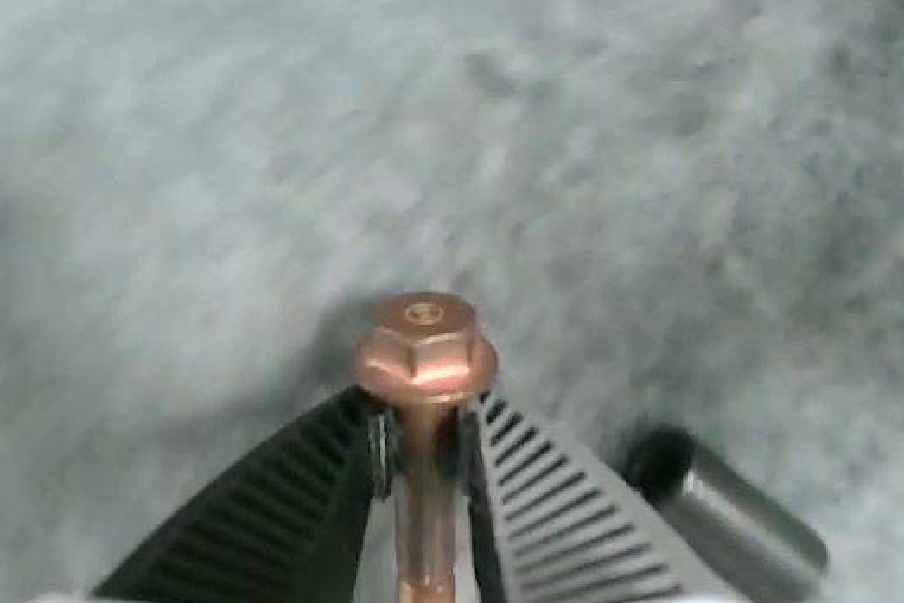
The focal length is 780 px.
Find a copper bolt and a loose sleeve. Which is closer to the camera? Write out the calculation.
Copper bolt: at (424, 346), depth ≈ 11.0 cm
Loose sleeve: at (726, 507), depth ≈ 13.1 cm
Compare the depths: 11.0 < 13.1
Answer: copper bolt
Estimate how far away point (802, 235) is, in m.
0.12
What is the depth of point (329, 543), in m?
0.09
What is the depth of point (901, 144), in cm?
11.0
